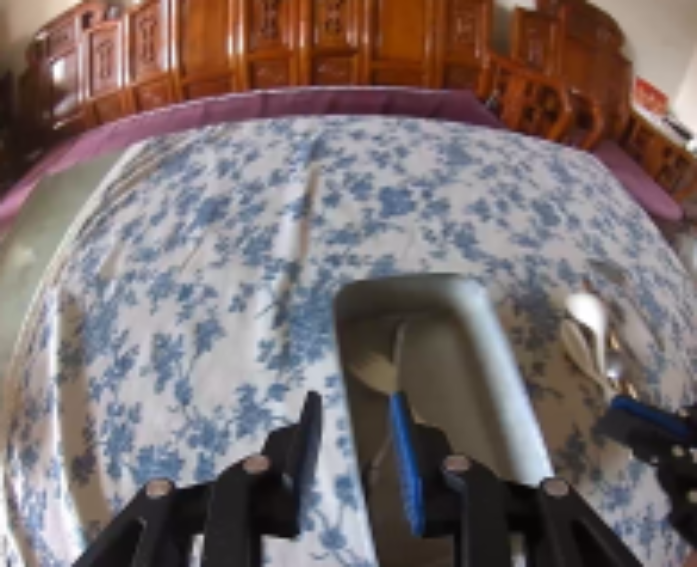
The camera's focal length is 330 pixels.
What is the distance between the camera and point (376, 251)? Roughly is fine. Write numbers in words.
Three hundred thirty-seven millimetres

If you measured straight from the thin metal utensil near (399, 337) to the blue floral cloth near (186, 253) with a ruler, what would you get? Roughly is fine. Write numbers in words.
Two hundred forty-two millimetres

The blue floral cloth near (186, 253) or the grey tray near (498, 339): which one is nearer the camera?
The grey tray

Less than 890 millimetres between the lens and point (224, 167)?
Yes

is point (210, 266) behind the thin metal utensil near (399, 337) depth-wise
Yes

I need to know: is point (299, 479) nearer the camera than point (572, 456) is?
Yes

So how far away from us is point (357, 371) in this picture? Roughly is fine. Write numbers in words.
Two hundred forty-eight millimetres

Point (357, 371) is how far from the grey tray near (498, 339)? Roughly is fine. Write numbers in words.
One hundred ten millimetres

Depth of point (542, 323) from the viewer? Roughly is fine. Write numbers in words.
Two hundred eighty-eight millimetres

